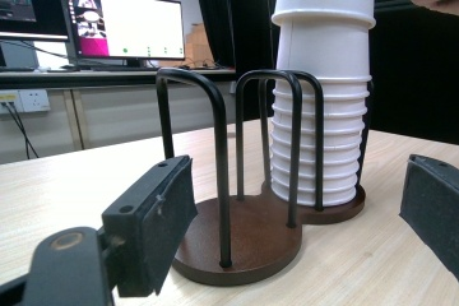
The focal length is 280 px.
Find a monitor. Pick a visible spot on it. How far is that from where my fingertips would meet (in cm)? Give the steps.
Where the fingertips would meet: at (295, 169), depth: about 11.2 cm
Monitor: at (128, 29), depth: about 152.3 cm
Forward = object depth - fingertip depth = 152.3 - 11.2 = 141.1 cm
Right of the fingertips: about -79.6 cm
Down from the fingertips: about -69.0 cm
Distance = sqrt(forward^2 + right^2 + down^2) = sqrt(141.1^2 + (-79.6)^2 + (-69.0)^2) = 176.1 cm
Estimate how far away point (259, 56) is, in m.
1.275
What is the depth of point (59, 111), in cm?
117.2
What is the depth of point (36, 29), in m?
1.295
